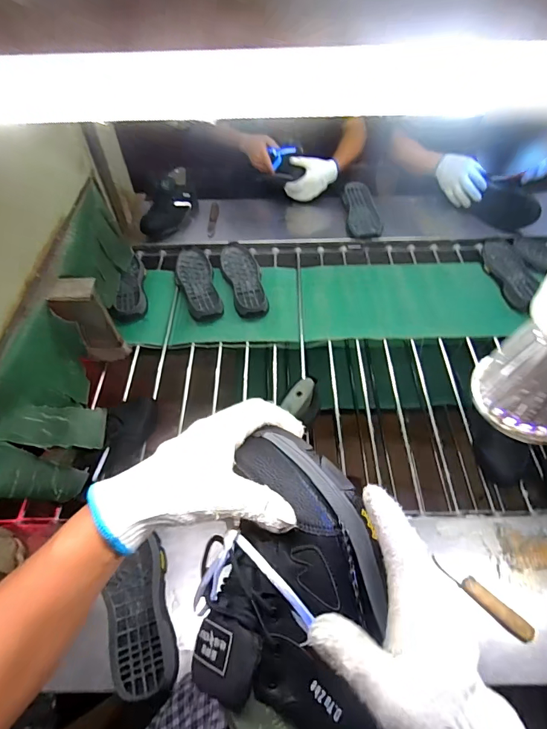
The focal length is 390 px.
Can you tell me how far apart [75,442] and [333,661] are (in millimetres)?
602

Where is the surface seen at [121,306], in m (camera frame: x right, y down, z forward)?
(-0.407, -0.155, 1.053)

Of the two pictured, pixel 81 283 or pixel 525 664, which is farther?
pixel 81 283

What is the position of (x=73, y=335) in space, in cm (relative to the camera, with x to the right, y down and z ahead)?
(-43.1, -6.3, 85.0)

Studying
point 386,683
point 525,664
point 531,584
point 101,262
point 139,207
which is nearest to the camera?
point 386,683

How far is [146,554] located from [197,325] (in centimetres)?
56.5

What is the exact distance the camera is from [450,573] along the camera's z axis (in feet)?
2.152

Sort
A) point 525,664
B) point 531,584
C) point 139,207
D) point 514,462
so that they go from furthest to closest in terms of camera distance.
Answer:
point 139,207, point 514,462, point 531,584, point 525,664

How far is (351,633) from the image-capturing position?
0.830ft

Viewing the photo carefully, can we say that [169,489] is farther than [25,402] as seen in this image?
No

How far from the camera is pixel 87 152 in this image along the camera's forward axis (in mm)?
989

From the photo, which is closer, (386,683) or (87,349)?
(386,683)

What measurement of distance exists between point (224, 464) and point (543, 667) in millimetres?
623

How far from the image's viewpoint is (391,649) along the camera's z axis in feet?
0.862

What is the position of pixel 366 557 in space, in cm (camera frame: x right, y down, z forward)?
(7.4, 15.6, 31.7)

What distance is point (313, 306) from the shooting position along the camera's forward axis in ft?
3.474

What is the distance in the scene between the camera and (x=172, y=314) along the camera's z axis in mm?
1068

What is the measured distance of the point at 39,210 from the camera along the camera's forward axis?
31.29 inches

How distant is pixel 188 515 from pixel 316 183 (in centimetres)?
118.1

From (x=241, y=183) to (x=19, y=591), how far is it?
4.288ft

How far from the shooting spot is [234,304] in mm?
1063

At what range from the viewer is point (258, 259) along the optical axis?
1210 mm

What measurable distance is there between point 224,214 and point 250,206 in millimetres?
93
